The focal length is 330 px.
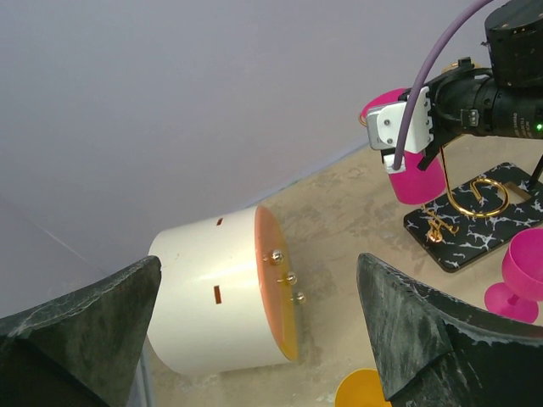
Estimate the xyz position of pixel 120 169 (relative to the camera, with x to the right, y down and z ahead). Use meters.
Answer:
(-0.300, -0.072, 0.633)

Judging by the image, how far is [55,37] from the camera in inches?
18.36

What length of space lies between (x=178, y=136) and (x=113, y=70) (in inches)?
6.26

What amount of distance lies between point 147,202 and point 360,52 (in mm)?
548

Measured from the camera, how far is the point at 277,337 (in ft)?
1.357

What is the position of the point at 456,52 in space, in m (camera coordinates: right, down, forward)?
(0.438, -0.372, 0.792)

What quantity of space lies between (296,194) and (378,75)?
0.328 meters

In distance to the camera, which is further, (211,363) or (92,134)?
(92,134)

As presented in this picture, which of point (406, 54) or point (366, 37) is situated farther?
point (406, 54)

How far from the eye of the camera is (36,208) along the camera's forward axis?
0.612m

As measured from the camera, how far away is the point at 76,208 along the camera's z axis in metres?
0.647

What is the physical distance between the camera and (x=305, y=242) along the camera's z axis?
711mm

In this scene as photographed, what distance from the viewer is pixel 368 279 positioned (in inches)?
5.17

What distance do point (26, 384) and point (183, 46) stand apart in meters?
0.568

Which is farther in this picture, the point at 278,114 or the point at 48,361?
the point at 278,114

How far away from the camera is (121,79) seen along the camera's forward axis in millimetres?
534

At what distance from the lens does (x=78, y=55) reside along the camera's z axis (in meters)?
0.490

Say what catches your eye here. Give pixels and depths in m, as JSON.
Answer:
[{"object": "white cylinder", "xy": [212, 297], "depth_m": 0.413}]
